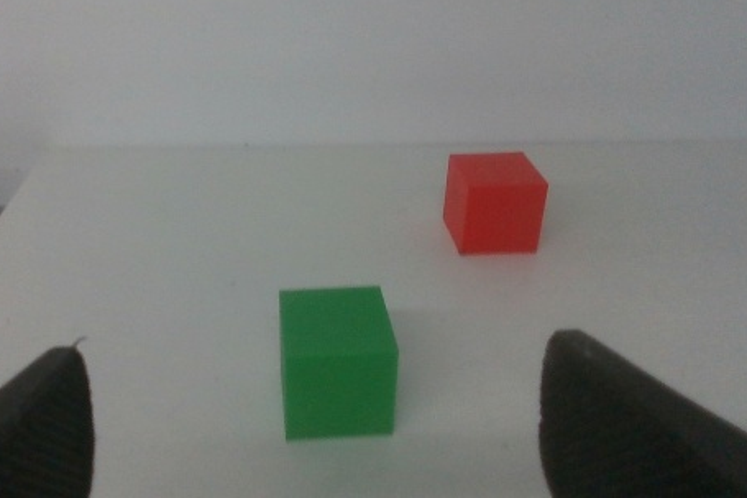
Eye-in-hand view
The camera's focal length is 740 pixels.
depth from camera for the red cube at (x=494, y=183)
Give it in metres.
Its depth is about 0.471m.
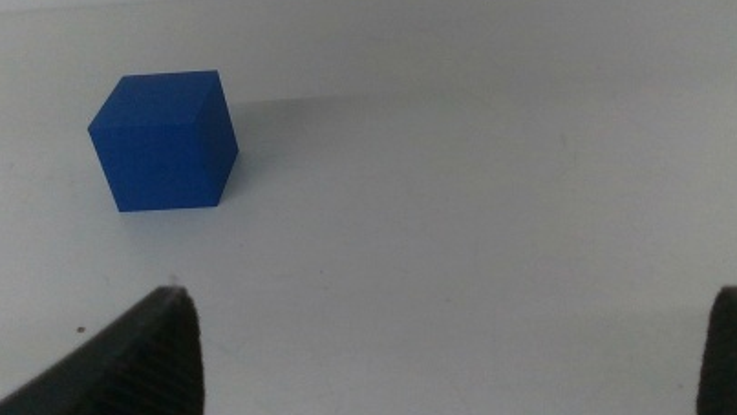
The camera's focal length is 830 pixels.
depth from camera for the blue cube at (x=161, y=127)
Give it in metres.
Its depth is about 0.389m.
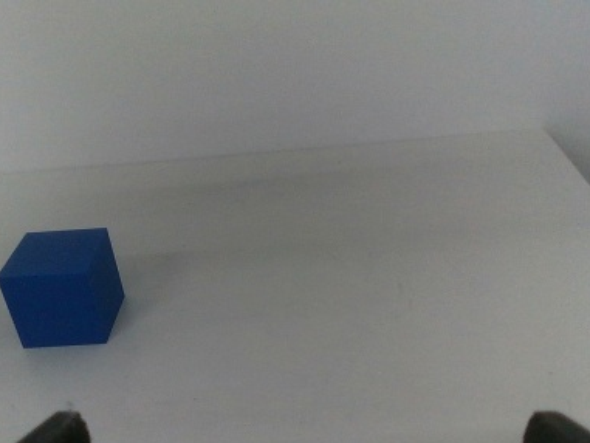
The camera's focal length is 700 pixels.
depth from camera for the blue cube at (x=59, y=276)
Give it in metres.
Its depth is about 0.390m.
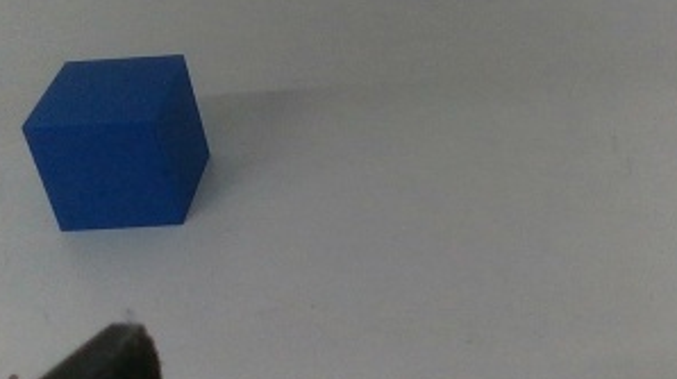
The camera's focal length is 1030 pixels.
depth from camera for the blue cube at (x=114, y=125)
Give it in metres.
Its depth is about 0.389m.
